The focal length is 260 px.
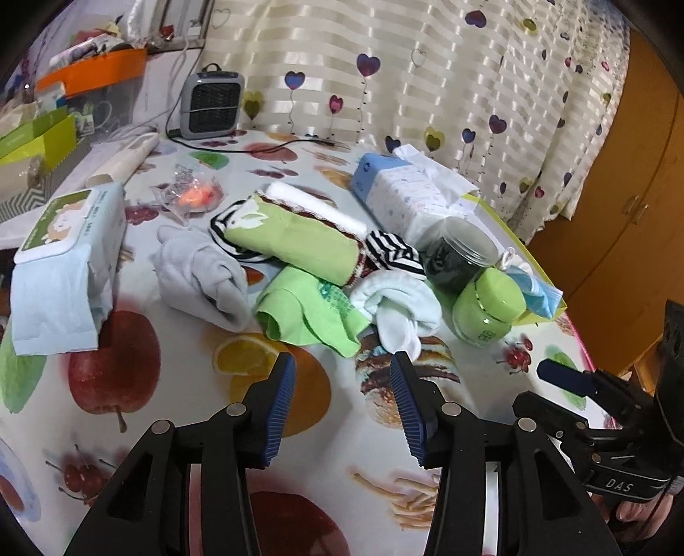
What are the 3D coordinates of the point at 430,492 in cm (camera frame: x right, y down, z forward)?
(5.8, 13.1, 12.7)

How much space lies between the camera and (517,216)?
91.0 centimetres

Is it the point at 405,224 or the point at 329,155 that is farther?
the point at 329,155

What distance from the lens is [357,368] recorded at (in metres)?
0.180

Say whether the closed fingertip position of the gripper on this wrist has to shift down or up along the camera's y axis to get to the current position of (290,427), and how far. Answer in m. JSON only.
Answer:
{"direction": "down", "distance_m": 0.047}

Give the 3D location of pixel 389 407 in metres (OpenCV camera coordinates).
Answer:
(0.033, 0.080, 0.166)

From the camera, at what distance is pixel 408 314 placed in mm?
190

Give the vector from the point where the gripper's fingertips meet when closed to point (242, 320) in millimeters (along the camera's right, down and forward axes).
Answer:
(-59, -17, 20)

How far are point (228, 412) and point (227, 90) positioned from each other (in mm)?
502

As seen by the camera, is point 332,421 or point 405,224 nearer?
point 332,421

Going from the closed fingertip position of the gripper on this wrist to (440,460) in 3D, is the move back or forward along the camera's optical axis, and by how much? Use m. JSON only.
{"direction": "back", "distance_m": 0.067}

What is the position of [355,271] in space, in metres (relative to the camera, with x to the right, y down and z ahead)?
(0.010, -0.014, 0.193)

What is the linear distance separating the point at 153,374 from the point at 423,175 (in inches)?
13.06

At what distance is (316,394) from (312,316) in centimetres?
5.3

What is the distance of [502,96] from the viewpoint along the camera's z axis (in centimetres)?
52.9

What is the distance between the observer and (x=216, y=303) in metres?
0.144

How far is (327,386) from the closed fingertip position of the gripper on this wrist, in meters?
0.045

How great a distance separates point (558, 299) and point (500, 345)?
8.3 cm

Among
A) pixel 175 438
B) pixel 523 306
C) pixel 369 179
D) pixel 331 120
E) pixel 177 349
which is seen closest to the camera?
pixel 175 438

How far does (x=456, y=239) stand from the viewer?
233 millimetres

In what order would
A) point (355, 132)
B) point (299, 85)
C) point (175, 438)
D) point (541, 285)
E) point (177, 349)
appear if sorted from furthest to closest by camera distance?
point (355, 132) > point (299, 85) > point (541, 285) > point (177, 349) > point (175, 438)

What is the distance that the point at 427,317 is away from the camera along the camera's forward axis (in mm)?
191

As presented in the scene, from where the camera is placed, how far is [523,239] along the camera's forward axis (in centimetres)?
91.5

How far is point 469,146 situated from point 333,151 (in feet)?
1.461

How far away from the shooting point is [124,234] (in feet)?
0.632

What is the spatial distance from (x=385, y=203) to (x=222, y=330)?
221mm

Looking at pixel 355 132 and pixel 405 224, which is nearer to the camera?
pixel 405 224
